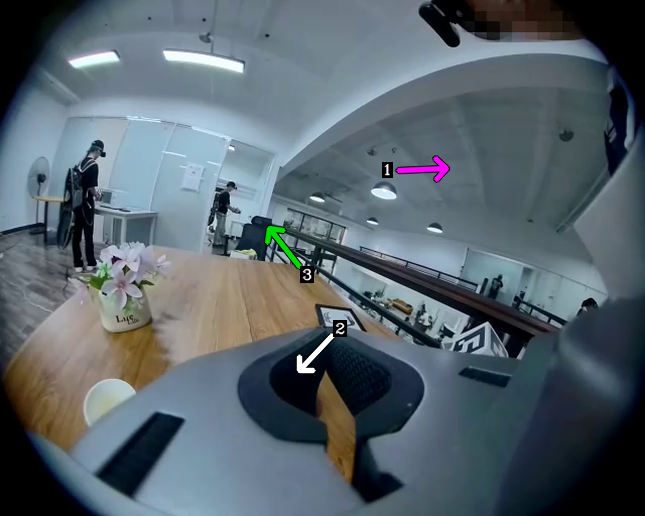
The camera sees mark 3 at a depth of 2.4 m.
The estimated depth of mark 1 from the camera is 2.8 m.
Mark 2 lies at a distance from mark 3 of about 2.6 m.
